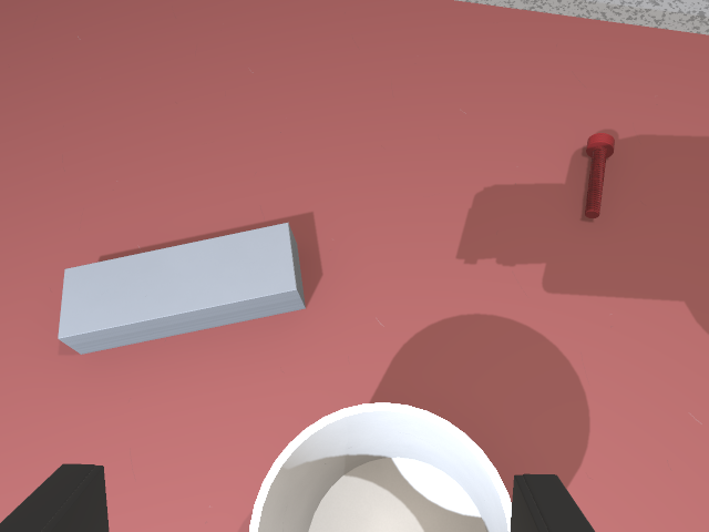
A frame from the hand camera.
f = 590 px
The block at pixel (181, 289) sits 32 cm from the camera.
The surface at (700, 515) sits 26 cm from the camera.
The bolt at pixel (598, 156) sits 34 cm from the camera.
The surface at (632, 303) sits 31 cm from the camera.
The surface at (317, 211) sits 36 cm from the camera.
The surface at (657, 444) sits 27 cm from the camera.
